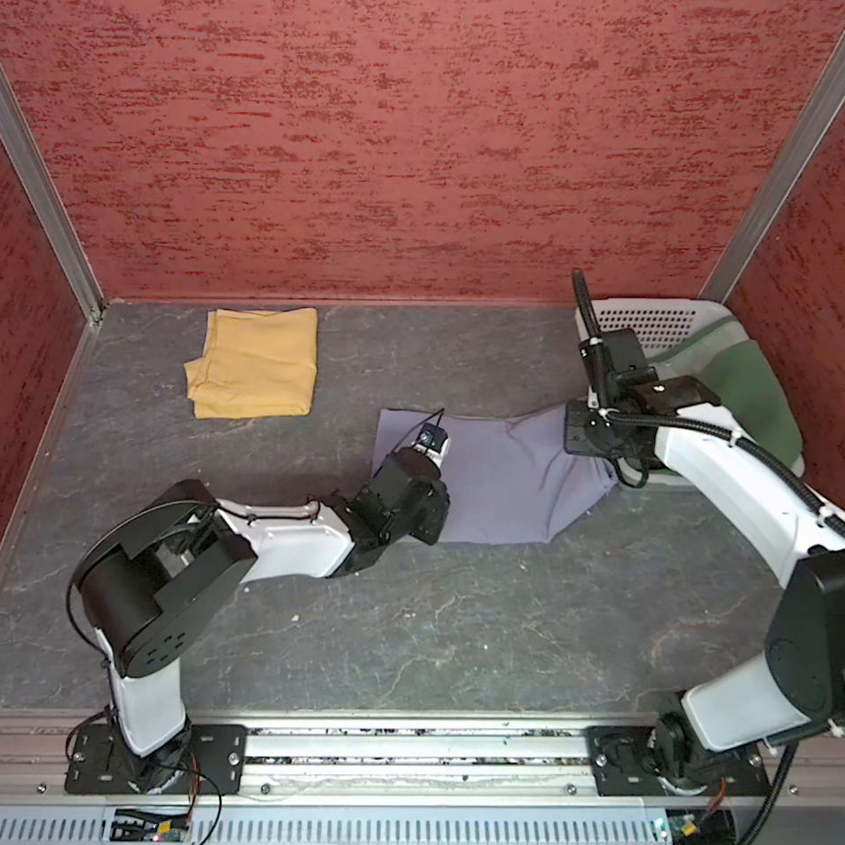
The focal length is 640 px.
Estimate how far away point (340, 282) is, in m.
1.251
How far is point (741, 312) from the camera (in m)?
1.189
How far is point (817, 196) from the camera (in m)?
0.997
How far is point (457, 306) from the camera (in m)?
1.257
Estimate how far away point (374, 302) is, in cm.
128.3
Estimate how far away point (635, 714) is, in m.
0.800
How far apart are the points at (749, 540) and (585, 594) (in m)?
0.401
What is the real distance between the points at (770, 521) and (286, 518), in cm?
40.0
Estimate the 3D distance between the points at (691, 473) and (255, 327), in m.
0.800
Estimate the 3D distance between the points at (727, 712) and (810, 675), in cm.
17.1
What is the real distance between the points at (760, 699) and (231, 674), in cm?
58.7
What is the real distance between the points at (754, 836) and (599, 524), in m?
0.388
